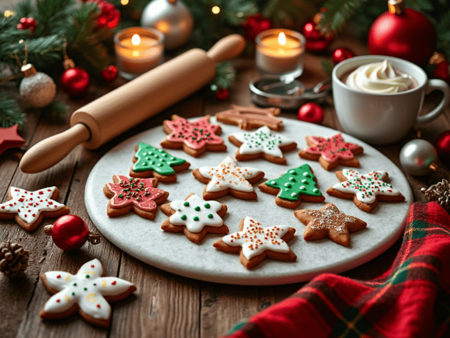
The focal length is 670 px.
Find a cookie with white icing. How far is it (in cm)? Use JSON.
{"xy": [84, 293], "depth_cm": 61.6}
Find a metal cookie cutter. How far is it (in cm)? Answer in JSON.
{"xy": [286, 92], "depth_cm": 94.4}
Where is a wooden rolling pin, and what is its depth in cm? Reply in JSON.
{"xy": [133, 102], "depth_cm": 83.7}
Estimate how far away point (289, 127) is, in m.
0.85
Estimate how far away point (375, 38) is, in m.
0.94
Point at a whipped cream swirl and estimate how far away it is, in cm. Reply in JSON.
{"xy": [378, 78], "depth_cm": 81.6}
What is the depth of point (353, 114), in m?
0.82
